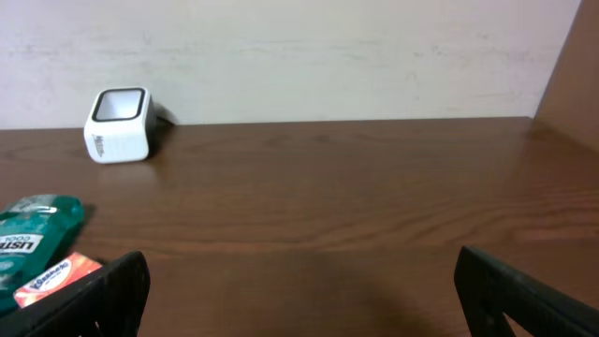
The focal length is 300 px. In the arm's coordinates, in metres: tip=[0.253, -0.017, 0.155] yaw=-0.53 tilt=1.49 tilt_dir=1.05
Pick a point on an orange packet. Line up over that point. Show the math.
Orange packet: at (76, 266)
Spot straight below the gripper: below the picture
Offset right in the picture ≈ -0.198 m
Offset up in the picture ≈ 0.119 m
Picture right, in the arm's axes = (cos(yaw), sin(yaw)) = (cos(-0.53), sin(-0.53)) = (0.863, -0.506)
Picture up, in the arm's axes = (-sin(yaw), cos(yaw)) = (0.506, 0.863)
Move = offset right × picture right + offset up × picture up = -0.198 × (0.863, -0.506) + 0.119 × (0.506, 0.863) = (-0.111, 0.203) m
New position = tip + move = (0.253, -0.017) + (-0.111, 0.203) = (0.142, 0.186) m
Distance to move = √((-0.111)² + 0.203²) = 0.231 m
Lined up to begin with (within 0.02 m)? 0.231 ≥ 0.02, so no
